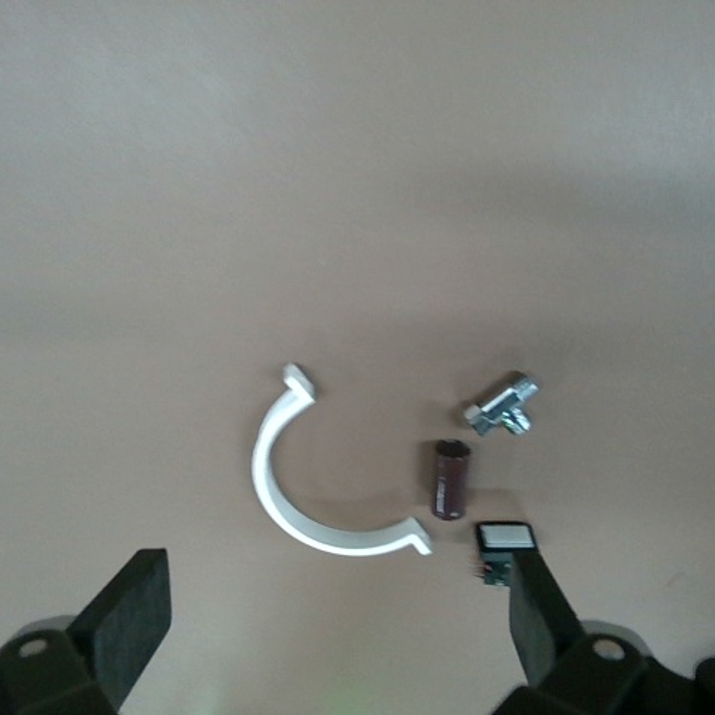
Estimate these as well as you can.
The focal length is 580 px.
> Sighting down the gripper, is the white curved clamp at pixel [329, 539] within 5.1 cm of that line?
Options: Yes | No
No
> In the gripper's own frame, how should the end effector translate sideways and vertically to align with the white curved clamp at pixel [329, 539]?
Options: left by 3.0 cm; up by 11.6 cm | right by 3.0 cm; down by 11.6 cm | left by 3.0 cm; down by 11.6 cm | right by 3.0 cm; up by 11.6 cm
left by 3.0 cm; down by 11.6 cm
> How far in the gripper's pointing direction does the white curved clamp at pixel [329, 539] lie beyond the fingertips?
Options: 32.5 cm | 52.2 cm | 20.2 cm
32.5 cm
